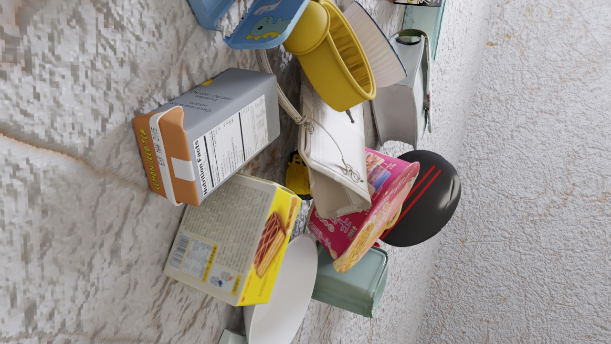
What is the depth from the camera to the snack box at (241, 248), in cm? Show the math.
Edges: (254, 176), (212, 296)
Physical size across the line of sight ~ 11.5 cm
Apparent size = sqrt((254 - 212)**2 + (296 - 176)**2) = 127 px
Focal length ~ 440 px
Distance from the camera = focal length * physical size / apparent size = 440 * 11.5 / 127 = 39.8 cm
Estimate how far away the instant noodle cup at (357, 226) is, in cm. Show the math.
Edges: (419, 164), (333, 263)
Physical size across the line of sight ~ 17.8 cm
Apparent size = sqrt((419 - 333)**2 + (263 - 164)**2) = 131 px
Distance from the camera = focal length * physical size / apparent size = 440 * 17.8 / 131 = 59.8 cm
